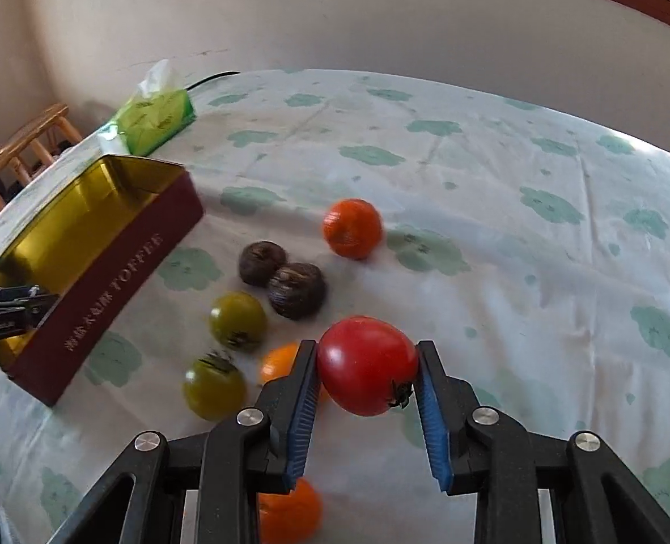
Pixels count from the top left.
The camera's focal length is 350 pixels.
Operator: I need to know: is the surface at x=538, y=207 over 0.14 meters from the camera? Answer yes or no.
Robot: Yes
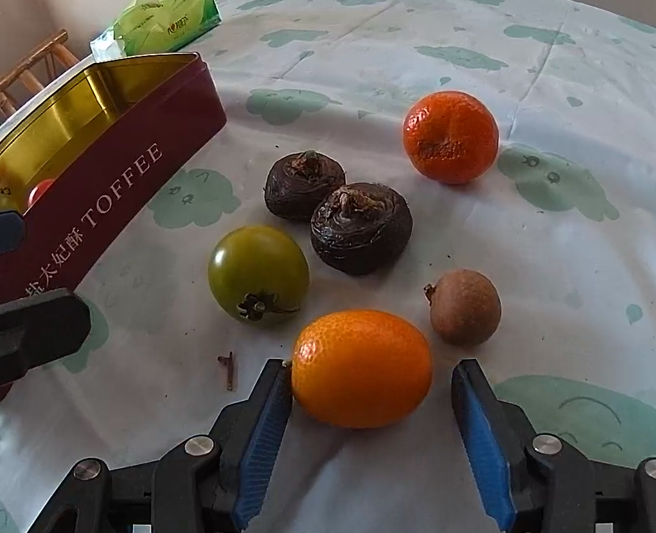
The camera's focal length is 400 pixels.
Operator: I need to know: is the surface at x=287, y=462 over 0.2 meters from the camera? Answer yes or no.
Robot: No
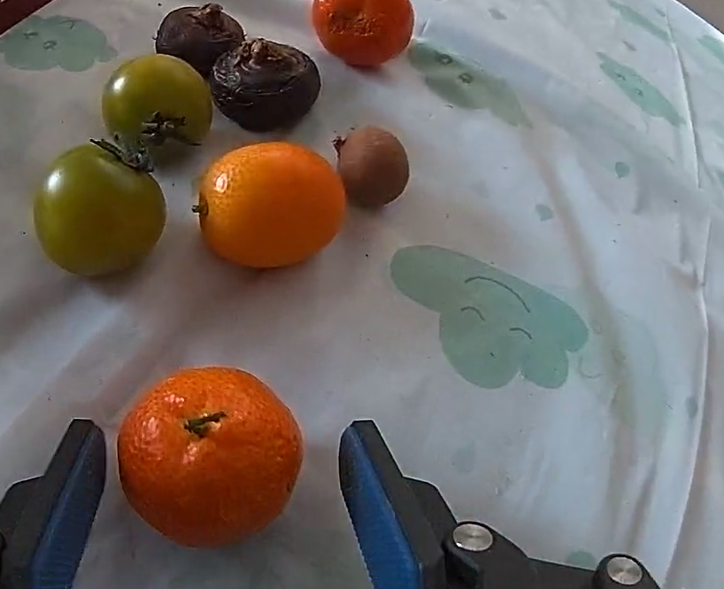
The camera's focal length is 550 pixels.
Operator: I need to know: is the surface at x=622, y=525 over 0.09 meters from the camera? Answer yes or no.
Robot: Yes
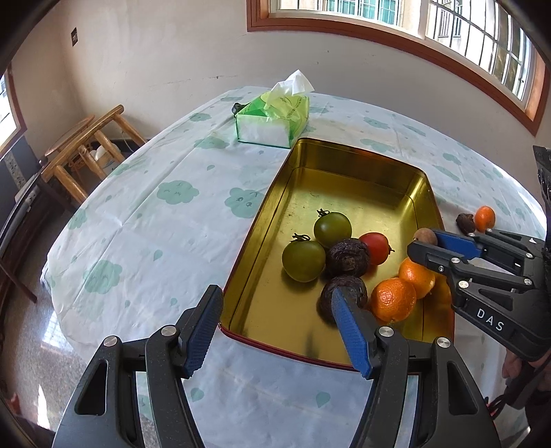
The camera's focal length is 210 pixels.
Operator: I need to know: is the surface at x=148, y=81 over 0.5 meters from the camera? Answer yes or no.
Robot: Yes
